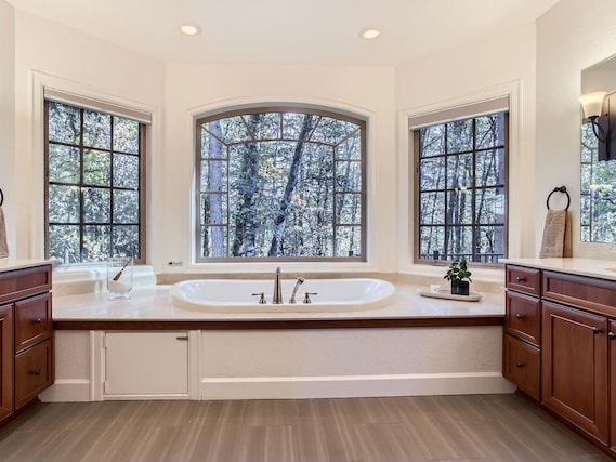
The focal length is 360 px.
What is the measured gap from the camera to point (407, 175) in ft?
10.8

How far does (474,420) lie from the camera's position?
6.56 feet

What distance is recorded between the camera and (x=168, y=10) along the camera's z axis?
2413 millimetres

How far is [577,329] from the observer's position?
1.77 m

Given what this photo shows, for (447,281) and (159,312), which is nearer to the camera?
(159,312)

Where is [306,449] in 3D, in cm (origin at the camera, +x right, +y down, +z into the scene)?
(-1, 104, 170)

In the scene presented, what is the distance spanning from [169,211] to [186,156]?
52cm

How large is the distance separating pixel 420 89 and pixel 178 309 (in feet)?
8.89

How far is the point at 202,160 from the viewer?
3.33 meters

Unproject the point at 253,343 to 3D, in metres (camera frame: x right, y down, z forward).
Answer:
(-0.33, 0.69, 2.17)

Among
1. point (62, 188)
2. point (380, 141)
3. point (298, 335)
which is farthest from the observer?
point (380, 141)

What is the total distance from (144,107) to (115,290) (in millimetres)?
1567

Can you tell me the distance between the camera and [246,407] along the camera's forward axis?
2069mm

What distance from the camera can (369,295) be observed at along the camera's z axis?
2.96 meters

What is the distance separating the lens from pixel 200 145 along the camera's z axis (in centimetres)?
332

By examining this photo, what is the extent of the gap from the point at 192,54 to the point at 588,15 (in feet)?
9.33

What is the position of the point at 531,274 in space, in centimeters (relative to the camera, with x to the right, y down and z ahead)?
(125, 24, 207)

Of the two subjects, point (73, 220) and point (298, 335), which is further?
point (73, 220)

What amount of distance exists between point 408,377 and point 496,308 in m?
0.76

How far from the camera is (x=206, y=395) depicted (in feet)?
7.00

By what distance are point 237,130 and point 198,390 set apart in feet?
7.50

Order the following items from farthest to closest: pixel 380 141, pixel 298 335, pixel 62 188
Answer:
pixel 380 141
pixel 62 188
pixel 298 335

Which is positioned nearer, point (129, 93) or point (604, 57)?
point (604, 57)
